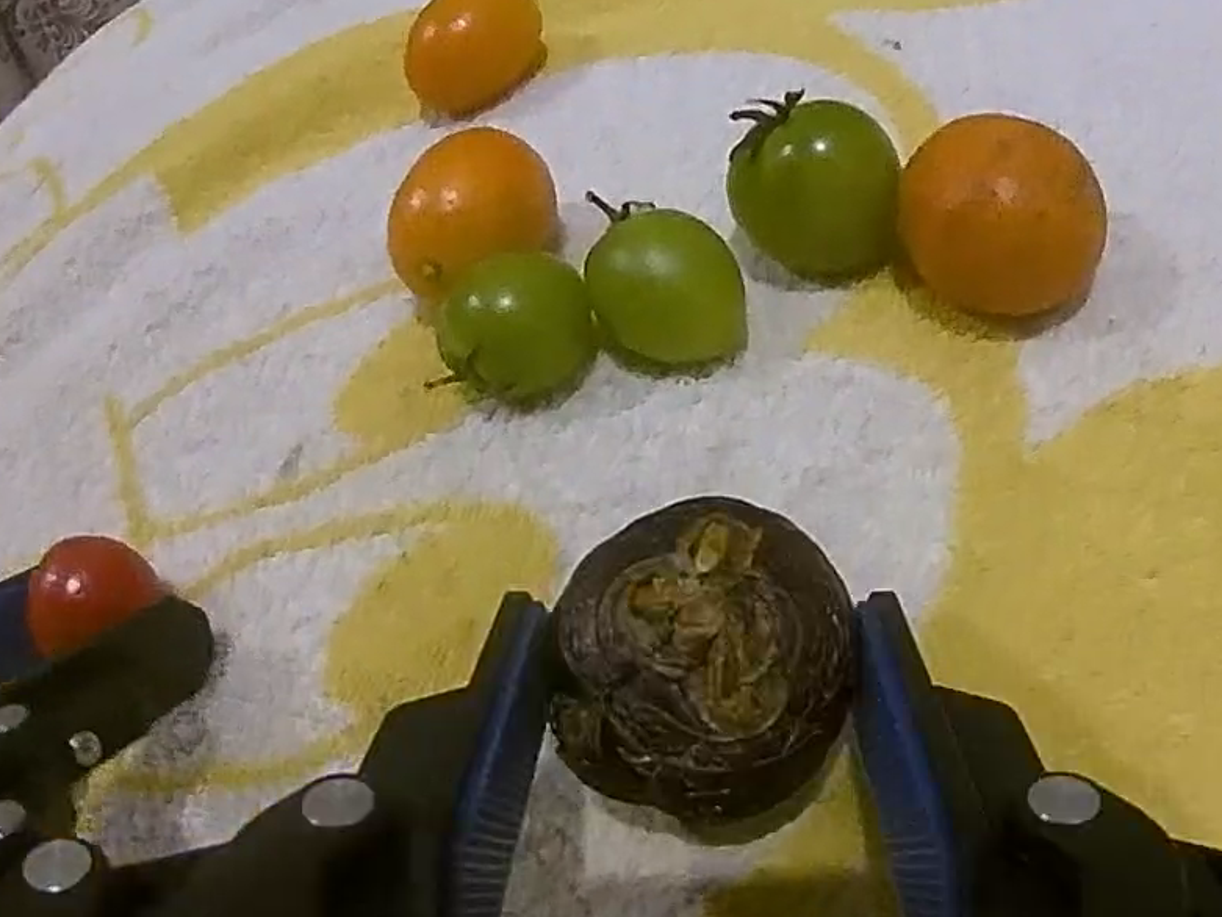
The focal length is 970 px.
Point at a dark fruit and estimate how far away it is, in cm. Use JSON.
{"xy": [706, 643], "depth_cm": 10.6}
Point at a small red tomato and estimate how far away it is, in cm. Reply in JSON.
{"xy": [89, 581], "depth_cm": 14.2}
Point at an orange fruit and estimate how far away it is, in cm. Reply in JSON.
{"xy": [1002, 213], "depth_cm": 15.9}
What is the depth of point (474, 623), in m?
0.155
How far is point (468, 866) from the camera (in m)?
0.075
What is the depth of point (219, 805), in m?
0.138
